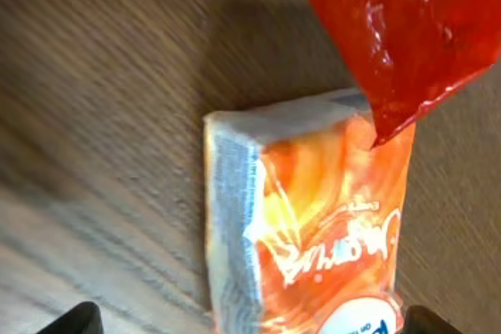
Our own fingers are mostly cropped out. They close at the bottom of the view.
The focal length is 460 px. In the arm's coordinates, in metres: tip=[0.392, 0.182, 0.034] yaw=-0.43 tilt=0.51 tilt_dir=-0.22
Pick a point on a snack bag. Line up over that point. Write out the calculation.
Snack bag: at (305, 189)
Spot straight below the gripper: (179, 240)
Error right in the picture ≈ 0.019 m
Error up in the picture ≈ 0.024 m
Picture right, in the arm's axes = (cos(yaw), sin(yaw)) = (cos(-0.43), sin(-0.43)) = (0.909, -0.417)
Picture up, in the arm's axes = (-sin(yaw), cos(yaw)) = (0.417, 0.909)
Move = error right × picture right + error up × picture up = 0.019 × (0.909, -0.417) + 0.024 × (0.417, 0.909) = (0.027, 0.014) m
Goal = tip + move = (0.392, 0.182) + (0.027, 0.014) = (0.419, 0.196) m
Length of the move = √(0.027² + 0.014²) = 0.030 m
Lined up already (within 0.02 m)? 0.030 ≥ 0.02, so no
